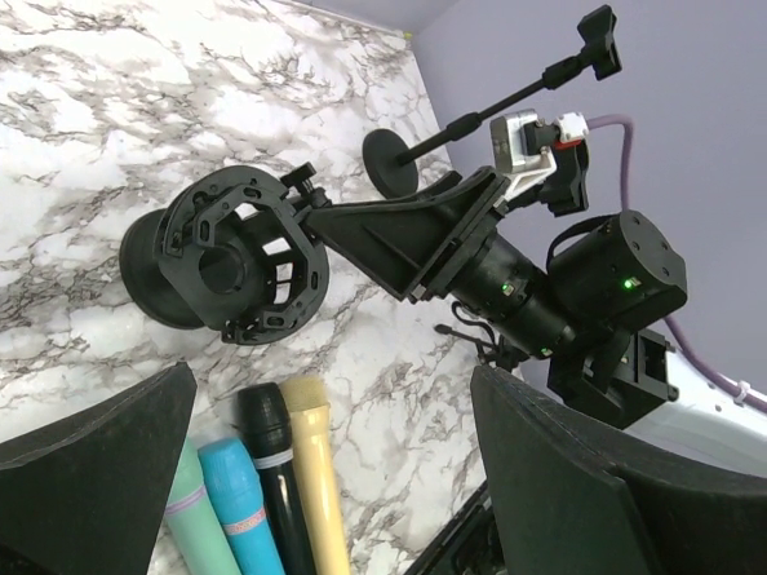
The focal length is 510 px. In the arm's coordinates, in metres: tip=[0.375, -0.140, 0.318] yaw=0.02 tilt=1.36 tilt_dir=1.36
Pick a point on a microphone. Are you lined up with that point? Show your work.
Microphone: at (194, 526)
Going straight down, the gripper lands at: (38, 460)
Offset right in the image: about 0.106 m
Offset up in the image: about -0.042 m
Image right, in the arm's axes = (cos(yaw), sin(yaw)) = (cos(0.02), sin(0.02)) = (1.000, 0.020)
Image up, in the arm's axes = (-sin(yaw), cos(yaw)) = (-0.020, 1.000)
Move = offset right * image right + offset up * image up = 0.106 * (1.000, 0.020) + (-0.042) * (-0.020, 1.000) = (0.107, -0.040) m
Target = tip + move = (0.375, -0.140) + (0.107, -0.040) = (0.482, -0.180) m
Length of the move = sqrt(0.107^2 + (-0.040)^2) = 0.114 m
Lined up (within 0.02 m)? 0.114 >= 0.02, so no
